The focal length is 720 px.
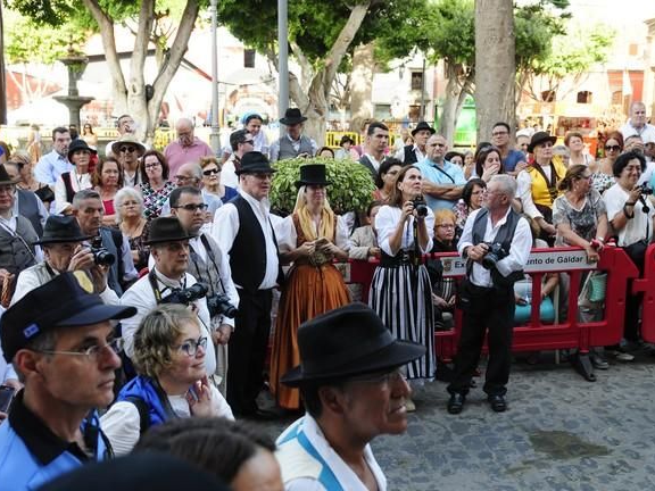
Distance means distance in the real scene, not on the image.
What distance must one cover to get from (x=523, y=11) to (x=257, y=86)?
2674 cm

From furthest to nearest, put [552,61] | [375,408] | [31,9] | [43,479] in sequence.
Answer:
[552,61], [31,9], [375,408], [43,479]

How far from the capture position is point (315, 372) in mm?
2284

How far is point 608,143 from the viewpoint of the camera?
875 cm

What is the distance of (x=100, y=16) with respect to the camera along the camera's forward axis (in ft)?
58.9

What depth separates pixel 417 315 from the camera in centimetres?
587

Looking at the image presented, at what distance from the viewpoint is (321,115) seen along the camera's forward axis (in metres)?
17.6

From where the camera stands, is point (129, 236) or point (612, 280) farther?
point (612, 280)

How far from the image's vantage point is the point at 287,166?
20.7 ft

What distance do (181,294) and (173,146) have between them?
504cm

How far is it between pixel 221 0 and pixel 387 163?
41.5ft

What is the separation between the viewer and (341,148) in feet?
43.6

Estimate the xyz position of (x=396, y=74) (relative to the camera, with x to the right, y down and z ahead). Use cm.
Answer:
(545, -1354, 5679)

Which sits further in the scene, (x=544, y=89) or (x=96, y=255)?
(x=544, y=89)

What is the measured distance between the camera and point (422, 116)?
104ft

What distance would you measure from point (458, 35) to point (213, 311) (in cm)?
2615

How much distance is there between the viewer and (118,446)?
2.68m

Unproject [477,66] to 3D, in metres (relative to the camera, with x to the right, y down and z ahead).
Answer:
(2.23, -2.67, 10.67)

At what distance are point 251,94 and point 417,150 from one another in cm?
4469

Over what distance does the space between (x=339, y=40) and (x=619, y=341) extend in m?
12.4

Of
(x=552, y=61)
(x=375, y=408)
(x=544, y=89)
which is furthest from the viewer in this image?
(x=544, y=89)

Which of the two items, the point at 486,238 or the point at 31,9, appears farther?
the point at 31,9

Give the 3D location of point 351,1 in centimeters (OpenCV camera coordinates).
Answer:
(59, -591, 1740)
